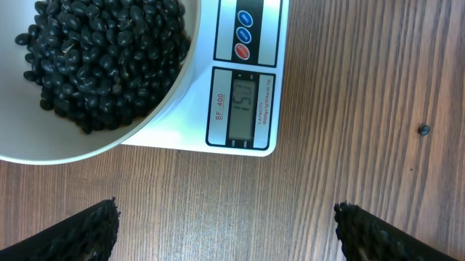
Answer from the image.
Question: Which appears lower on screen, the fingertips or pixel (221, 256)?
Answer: pixel (221, 256)

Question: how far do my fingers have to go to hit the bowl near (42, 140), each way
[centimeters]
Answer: 12.2 cm to the left, 0.1 cm up, 6.1 cm forward

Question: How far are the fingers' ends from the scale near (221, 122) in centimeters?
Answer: 11.5 cm

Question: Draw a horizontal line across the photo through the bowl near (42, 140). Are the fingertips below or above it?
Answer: below

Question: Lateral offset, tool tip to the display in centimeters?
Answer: 0.7 cm to the right

